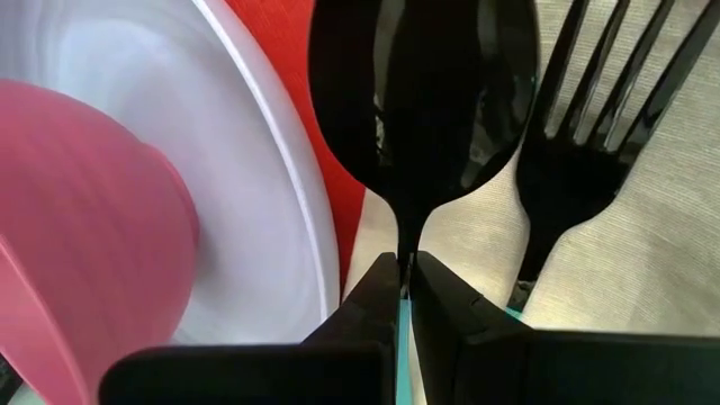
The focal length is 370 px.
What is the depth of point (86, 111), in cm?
14.4
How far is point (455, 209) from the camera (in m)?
0.11
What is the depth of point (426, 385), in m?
0.08
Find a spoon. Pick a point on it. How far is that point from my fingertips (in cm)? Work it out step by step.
Where the fingertips would meet: at (403, 264), depth ≈ 10.9 cm
Spoon: at (423, 63), depth ≈ 8.2 cm
Forward = object depth − fingertip depth = 8.2 − 10.9 = -2.7 cm
Right of the fingertips ≈ 0.2 cm
Down from the fingertips ≈ -5.0 cm
Straight-line distance = √(forward² + right² + down²) = √((-2.7)² + 0.2² + (-5.0)²) = 5.7 cm
